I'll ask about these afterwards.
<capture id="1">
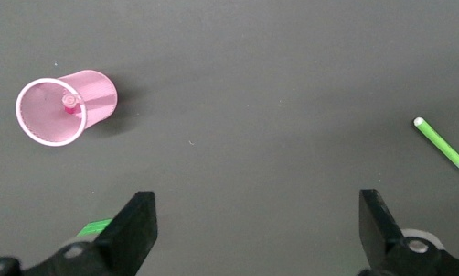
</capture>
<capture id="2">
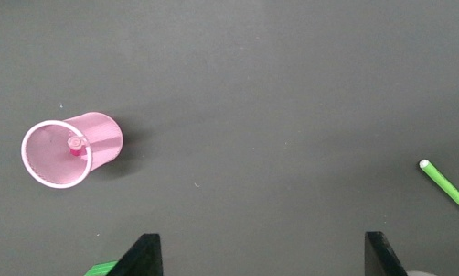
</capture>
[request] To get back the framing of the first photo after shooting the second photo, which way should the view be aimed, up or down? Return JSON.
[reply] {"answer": "down"}
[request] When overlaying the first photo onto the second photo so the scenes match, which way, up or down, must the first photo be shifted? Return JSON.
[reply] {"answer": "down"}
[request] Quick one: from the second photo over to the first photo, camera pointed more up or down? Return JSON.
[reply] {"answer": "down"}
